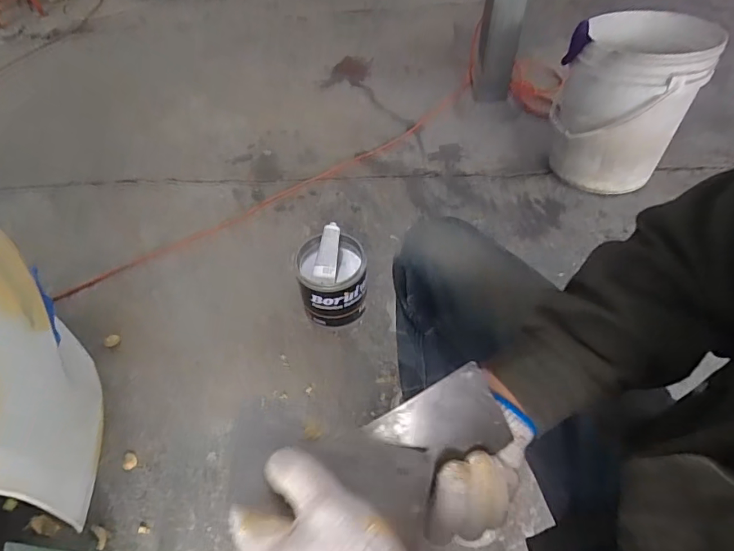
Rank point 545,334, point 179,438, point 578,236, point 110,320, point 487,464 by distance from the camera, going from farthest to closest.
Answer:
point 578,236 > point 110,320 > point 179,438 > point 545,334 > point 487,464

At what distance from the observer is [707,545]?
247mm

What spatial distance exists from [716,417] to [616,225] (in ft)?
2.948

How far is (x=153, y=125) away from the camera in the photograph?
1.621 metres

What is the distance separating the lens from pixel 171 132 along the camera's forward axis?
1.476 meters

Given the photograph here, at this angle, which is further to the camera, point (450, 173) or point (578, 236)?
point (450, 173)

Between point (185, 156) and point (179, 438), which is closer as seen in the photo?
point (179, 438)

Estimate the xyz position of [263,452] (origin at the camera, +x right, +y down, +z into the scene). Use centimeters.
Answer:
(-19.8, 33.3, 82.9)

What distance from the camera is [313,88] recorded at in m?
1.681

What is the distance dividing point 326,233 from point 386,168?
20.59 inches

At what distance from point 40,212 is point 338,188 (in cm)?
87.5

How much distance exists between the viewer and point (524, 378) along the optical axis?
36.9 centimetres

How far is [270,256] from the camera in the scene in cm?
111.5

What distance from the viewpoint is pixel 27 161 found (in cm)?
184.0

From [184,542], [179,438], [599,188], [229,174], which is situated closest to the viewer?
[184,542]

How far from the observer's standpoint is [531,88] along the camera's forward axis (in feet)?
5.120

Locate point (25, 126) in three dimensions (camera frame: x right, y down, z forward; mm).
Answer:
(-1478, -644, 1819)

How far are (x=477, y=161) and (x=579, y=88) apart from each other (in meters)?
0.328

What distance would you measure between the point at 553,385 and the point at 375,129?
4.022 ft

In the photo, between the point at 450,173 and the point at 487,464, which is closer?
the point at 487,464

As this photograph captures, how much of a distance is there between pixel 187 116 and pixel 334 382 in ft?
3.333

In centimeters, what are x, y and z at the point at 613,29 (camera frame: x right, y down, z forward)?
(57.4, -57.6, 110.4)

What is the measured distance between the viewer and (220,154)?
1.417 metres
